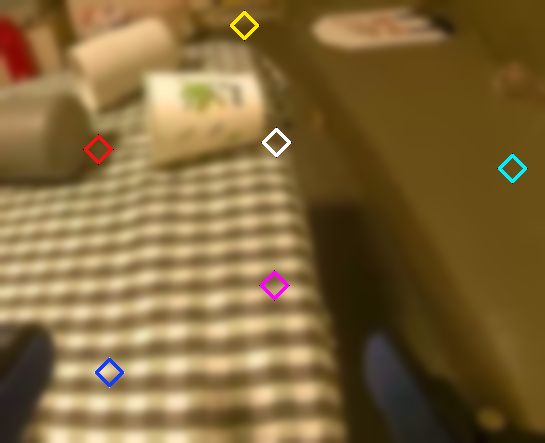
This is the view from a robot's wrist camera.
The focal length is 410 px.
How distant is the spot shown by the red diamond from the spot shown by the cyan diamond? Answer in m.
0.604
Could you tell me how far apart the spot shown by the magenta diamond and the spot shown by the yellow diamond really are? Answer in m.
1.919
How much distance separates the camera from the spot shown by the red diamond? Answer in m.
0.324
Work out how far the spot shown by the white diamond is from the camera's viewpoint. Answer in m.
0.316
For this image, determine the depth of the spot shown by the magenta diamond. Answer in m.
0.221
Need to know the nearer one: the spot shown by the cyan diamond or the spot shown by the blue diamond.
spot shown by the blue diamond
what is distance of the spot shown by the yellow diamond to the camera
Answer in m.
1.856
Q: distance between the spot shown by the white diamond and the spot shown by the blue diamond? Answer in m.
0.208
